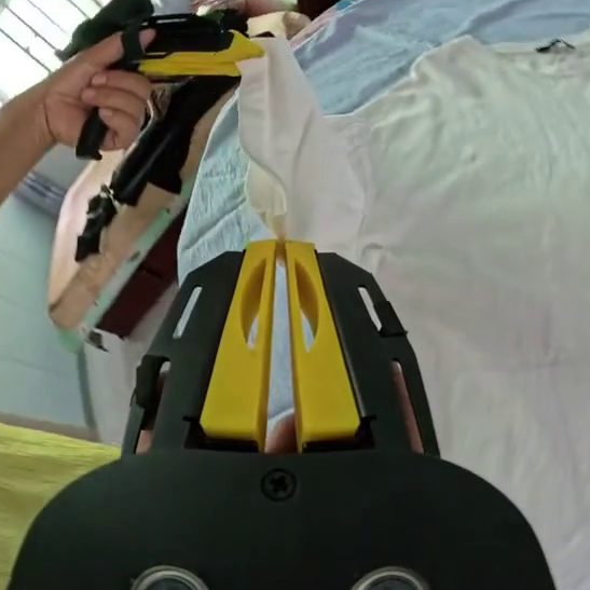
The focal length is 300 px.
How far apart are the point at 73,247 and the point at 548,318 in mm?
1976

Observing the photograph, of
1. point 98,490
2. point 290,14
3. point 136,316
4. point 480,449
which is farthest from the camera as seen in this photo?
point 136,316

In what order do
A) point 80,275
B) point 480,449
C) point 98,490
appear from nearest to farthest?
point 98,490 < point 480,449 < point 80,275

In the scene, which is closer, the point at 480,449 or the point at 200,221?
the point at 480,449

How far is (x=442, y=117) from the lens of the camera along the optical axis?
0.291 metres

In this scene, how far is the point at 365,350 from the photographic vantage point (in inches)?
3.11

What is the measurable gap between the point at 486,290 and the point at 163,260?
162.5 centimetres

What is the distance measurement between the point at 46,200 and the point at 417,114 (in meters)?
3.565

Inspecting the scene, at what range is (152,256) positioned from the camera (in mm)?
1522

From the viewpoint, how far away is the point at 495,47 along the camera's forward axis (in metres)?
0.277

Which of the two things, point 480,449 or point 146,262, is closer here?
point 480,449

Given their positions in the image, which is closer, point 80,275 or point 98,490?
point 98,490

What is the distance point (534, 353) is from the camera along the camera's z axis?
18.8 centimetres

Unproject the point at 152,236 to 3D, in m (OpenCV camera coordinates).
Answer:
(-0.720, -0.283, 1.409)

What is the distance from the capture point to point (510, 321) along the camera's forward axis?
0.671ft

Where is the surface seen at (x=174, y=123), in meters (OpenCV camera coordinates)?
(-0.577, -0.808, 1.225)

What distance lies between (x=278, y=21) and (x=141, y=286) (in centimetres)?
165.1

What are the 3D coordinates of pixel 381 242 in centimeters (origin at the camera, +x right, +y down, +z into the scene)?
(8.3, -4.9, 28.0)

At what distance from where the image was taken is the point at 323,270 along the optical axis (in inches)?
4.03

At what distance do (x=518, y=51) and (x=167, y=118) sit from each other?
1444mm

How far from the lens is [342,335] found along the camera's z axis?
0.082 metres

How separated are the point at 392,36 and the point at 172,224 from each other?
1318mm

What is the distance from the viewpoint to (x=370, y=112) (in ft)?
1.141
